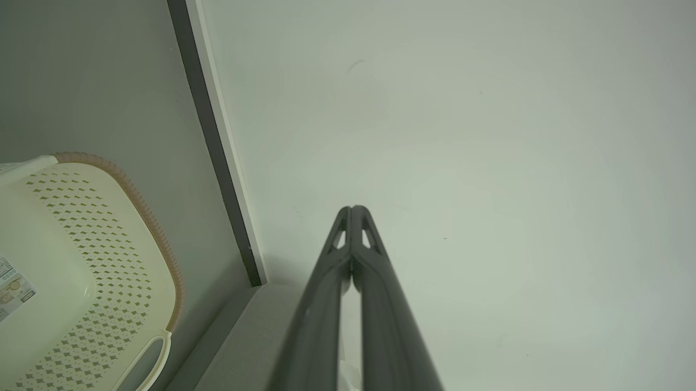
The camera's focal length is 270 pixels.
- camera to the spot at pixel (421, 61) distance pls
- Depth: 332 millimetres.
- i need the depth for the spot at pixel (458, 54)
- Around 325 millimetres.
- depth from camera for the spot at pixel (396, 14)
- It's roughly 326 millimetres from the lens.
- Is the spot at pixel (424, 36) nearer than 530 millimetres to the camera or not? (Y/N)
- Y
- What's the spatial distance between the spot at pixel (458, 54) and the spot at pixel (448, 76)?
- About 27 millimetres, straight-line.
